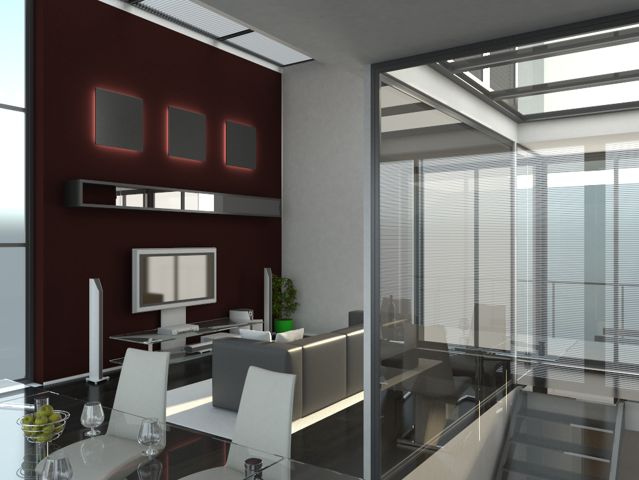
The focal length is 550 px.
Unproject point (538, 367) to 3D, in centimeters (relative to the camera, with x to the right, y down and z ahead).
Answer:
(115, 67, 289)

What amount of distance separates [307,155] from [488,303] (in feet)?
21.7

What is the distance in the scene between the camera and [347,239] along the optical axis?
8871 millimetres

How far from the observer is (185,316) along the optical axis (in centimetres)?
775

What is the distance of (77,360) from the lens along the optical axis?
6469 mm

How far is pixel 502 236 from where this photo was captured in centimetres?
300

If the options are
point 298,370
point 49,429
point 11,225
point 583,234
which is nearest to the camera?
point 49,429

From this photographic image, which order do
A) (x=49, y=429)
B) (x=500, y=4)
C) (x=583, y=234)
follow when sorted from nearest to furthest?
(x=49, y=429) → (x=500, y=4) → (x=583, y=234)

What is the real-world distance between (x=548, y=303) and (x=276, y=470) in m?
1.65

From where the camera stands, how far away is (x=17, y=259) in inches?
241

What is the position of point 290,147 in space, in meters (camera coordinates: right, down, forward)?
(-0.50, -1.60, 9.53)

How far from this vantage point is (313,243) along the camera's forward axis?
364 inches

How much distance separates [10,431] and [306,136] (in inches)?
291

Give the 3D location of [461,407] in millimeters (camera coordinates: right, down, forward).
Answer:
(802, 946, 3126)

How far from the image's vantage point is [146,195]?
22.7ft

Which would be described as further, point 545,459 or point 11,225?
point 11,225

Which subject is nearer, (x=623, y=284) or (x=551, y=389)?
(x=623, y=284)

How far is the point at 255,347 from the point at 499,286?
2.59m

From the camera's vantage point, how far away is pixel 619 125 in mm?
2681

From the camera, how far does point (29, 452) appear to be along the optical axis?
2261 millimetres

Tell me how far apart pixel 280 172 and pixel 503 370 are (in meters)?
7.08

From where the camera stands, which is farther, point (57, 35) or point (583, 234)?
point (57, 35)

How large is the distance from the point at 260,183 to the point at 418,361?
20.7ft
